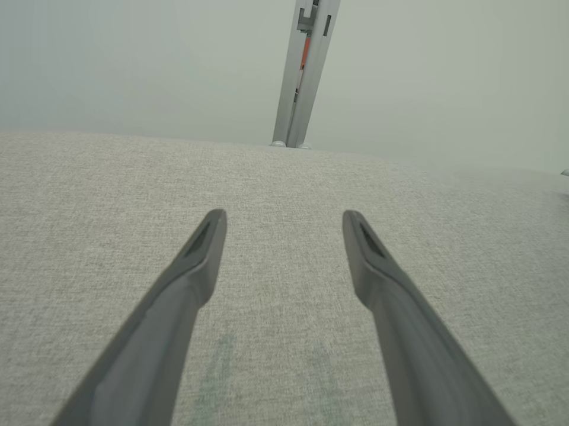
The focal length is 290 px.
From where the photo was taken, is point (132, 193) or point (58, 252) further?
point (132, 193)

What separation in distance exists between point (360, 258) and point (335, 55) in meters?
0.58

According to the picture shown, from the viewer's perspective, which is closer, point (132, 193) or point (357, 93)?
point (132, 193)

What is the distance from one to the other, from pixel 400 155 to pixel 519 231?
50.4cm

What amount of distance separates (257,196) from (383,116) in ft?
1.75

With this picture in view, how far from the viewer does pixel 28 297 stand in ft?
0.47

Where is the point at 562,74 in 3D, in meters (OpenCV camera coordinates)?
(0.707, -0.352, 0.701)

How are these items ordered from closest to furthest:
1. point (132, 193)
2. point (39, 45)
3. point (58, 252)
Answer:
point (58, 252)
point (132, 193)
point (39, 45)

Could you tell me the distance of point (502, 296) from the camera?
20.6 centimetres

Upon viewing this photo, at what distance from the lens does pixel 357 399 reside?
0.456ft

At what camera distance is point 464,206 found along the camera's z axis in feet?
0.97

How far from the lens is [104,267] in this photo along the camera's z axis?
6.50 inches

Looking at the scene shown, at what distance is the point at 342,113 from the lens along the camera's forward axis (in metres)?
0.64

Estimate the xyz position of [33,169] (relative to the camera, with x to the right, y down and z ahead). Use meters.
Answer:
(-0.206, -0.036, 0.224)

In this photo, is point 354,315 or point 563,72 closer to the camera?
point 354,315

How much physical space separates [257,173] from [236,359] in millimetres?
175

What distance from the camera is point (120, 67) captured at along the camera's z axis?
48.7 cm

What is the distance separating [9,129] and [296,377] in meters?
0.37

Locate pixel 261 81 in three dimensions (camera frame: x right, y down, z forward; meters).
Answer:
(-0.043, -0.260, 0.560)

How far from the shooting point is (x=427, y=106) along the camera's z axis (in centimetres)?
67.4

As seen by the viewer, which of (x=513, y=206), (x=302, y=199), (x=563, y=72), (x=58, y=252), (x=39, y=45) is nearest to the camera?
(x=58, y=252)

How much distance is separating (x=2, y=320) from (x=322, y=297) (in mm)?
167

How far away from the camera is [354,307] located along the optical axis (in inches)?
6.95
